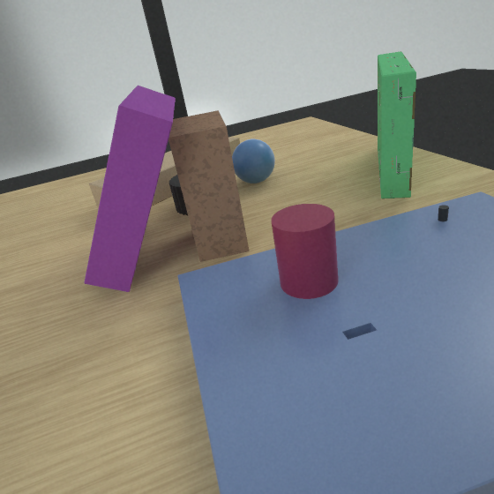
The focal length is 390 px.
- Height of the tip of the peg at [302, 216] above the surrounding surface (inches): 1.4 in
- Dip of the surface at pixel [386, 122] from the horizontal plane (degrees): 90 deg
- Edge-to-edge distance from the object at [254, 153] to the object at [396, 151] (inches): 3.6 in
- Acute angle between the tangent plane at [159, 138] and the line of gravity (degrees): 0 deg
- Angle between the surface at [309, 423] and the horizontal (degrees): 0 deg
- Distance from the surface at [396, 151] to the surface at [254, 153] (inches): 4.7 in
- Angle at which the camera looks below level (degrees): 29 deg
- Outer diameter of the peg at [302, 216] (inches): 1.1 in
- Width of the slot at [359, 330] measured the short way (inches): 0.2 in
